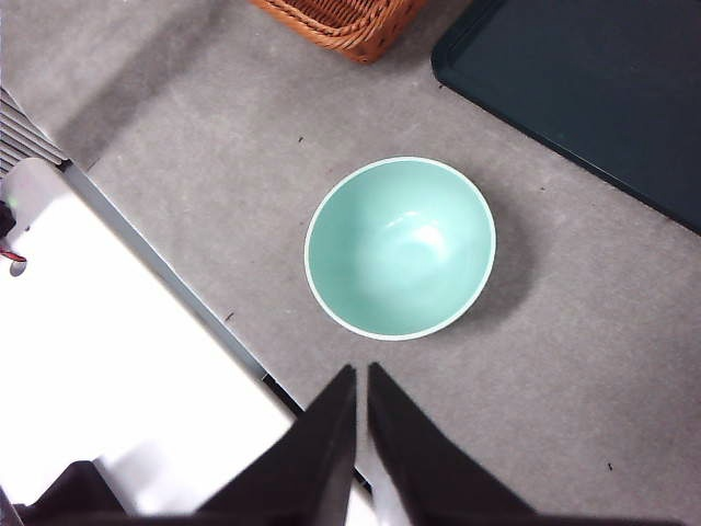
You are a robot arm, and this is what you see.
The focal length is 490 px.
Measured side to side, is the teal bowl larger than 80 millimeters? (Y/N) Y.
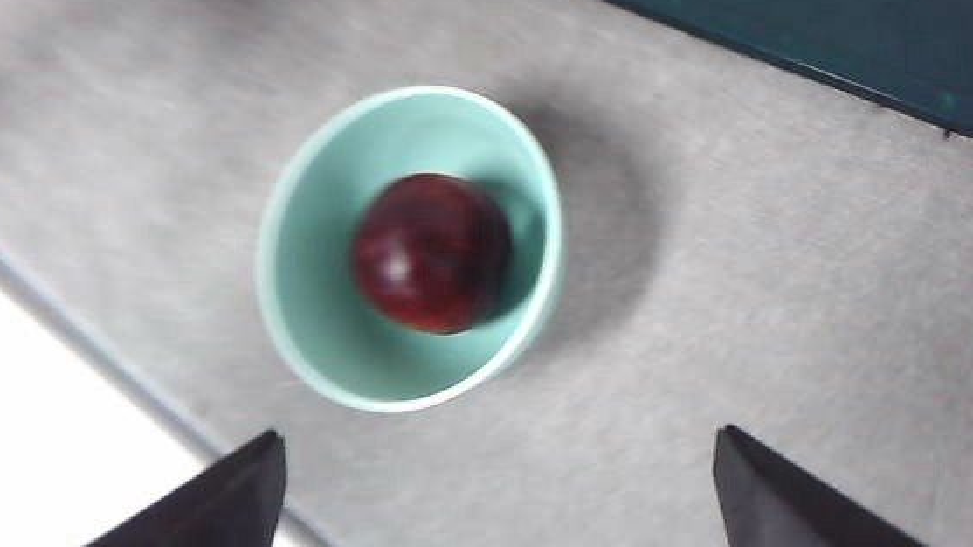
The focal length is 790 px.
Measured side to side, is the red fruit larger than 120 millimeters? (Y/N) N.
